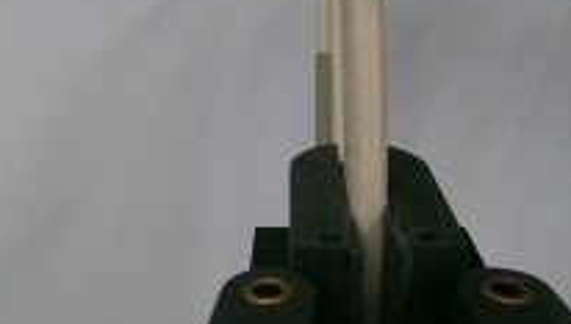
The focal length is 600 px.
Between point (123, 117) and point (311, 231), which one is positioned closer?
point (311, 231)

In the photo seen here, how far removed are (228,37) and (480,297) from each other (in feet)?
1.071

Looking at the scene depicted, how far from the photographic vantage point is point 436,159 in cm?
31.7

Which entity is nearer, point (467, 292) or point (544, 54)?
point (467, 292)

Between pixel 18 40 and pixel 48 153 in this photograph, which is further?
pixel 18 40

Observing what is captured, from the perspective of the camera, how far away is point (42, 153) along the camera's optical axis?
1.079 feet

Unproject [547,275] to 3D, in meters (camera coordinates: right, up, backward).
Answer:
(0.121, -0.053, -0.276)

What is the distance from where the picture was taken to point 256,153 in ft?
1.064

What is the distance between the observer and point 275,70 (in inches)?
14.16

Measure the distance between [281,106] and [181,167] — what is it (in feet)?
0.220

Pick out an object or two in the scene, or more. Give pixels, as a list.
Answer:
- hanger (364, 106)

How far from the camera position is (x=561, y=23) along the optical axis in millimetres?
374

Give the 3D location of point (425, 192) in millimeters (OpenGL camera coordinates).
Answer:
(21, -5, -92)

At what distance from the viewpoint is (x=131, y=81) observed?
35.8 centimetres

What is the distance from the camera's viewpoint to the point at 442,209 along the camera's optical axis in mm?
87

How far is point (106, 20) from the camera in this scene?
15.39 inches

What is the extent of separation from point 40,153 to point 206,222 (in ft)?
0.344
